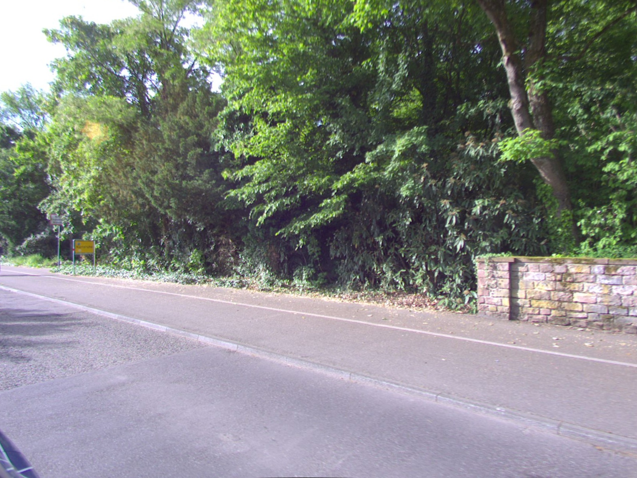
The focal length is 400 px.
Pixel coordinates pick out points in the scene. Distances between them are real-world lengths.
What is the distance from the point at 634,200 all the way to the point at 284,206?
7.57m

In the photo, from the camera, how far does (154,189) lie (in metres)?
12.0

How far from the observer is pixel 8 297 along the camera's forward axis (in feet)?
40.6

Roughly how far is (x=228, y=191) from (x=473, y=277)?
773cm

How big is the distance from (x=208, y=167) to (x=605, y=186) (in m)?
10.5

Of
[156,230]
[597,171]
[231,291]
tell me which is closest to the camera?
[597,171]

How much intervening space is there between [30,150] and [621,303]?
42455 mm

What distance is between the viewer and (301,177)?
1166 cm

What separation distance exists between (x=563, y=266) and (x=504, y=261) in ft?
3.14

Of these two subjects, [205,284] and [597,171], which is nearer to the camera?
[597,171]

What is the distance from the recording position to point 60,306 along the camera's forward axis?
33.7 ft

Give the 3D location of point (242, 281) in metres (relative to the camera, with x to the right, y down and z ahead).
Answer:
(-2.51, 1.37, 13.01)

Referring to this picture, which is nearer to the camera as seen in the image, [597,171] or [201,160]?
[597,171]

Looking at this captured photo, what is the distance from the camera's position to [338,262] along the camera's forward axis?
1307 centimetres

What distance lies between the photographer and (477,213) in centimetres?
828

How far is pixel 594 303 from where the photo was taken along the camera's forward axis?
6.96 m

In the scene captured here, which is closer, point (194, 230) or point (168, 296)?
point (168, 296)

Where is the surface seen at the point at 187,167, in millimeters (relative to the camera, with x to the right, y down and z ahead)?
(-4258, -2262, 12766)

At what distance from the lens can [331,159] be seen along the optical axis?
43.1 feet

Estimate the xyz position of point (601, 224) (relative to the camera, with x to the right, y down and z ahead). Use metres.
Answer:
(5.55, -0.28, 7.96)

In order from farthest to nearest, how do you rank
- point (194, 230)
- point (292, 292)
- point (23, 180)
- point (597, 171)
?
point (23, 180)
point (194, 230)
point (292, 292)
point (597, 171)

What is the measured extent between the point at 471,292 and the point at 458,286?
1.78 feet

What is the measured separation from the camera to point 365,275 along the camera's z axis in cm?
1057
